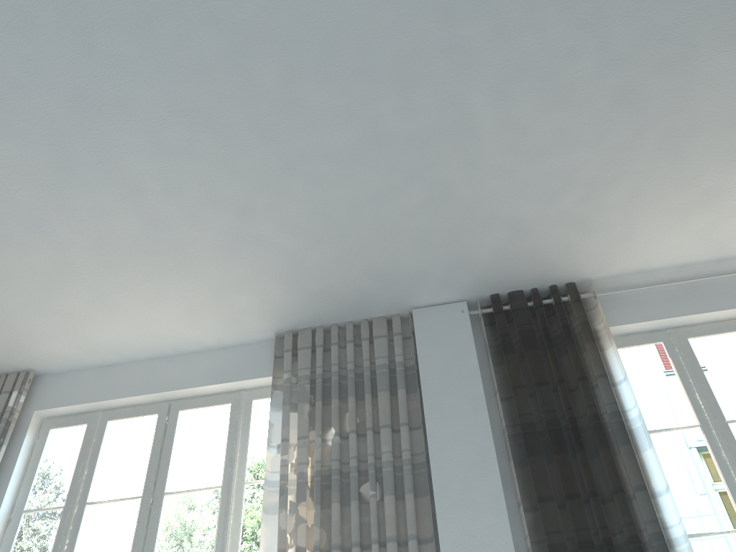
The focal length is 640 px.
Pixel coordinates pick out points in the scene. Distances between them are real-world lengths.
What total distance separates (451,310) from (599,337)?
96 centimetres

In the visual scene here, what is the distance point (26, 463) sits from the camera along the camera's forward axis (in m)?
4.40

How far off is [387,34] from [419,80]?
289 mm

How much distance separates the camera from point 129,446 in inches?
171

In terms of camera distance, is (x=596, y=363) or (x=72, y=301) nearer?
(x=596, y=363)

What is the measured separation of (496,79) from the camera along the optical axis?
3.12m

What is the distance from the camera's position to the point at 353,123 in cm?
327

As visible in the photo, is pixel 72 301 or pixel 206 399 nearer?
pixel 72 301

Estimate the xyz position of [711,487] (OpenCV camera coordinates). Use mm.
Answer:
(1865, 1106, 3463)

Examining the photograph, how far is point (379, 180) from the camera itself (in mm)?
3550

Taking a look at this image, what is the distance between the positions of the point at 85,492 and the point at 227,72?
2876 mm

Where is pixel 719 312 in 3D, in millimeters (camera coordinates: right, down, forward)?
(2240, 180, 4065)

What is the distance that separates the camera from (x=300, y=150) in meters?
3.38

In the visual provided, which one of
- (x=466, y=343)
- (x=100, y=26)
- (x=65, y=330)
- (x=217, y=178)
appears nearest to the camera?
(x=100, y=26)

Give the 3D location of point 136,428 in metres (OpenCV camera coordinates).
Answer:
(-1.61, 1.01, 4.43)

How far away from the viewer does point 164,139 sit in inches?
130

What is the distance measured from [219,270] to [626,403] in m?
2.60

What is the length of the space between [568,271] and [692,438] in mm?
1229

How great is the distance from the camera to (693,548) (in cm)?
328

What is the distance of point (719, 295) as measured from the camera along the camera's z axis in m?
4.13

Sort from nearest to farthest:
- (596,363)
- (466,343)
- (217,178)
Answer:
(217,178) < (596,363) < (466,343)

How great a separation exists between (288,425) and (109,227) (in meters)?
1.60
